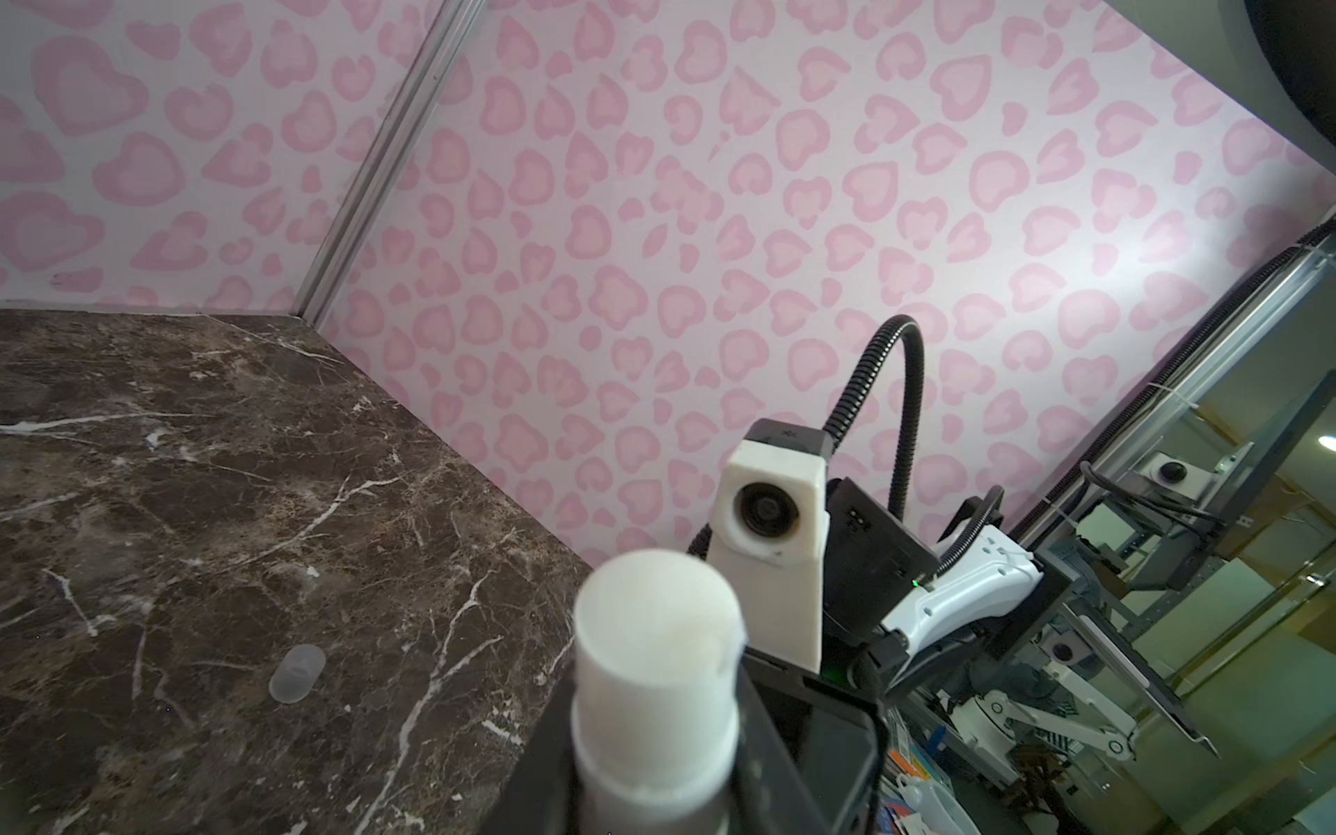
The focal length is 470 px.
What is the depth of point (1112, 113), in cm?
58.0
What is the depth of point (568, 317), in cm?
70.3
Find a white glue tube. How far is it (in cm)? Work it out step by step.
Position in the image: (661, 636)
Endpoints: (576, 690), (735, 694)
Apparent size = sqrt((735 - 576)^2 + (694 - 690)^2) = 159 px
Actual size: about 2.1 cm
Distance = focal length * actual size / apparent size = 470 * 2.1 / 159 = 6.2 cm
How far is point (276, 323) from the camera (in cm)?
63.9
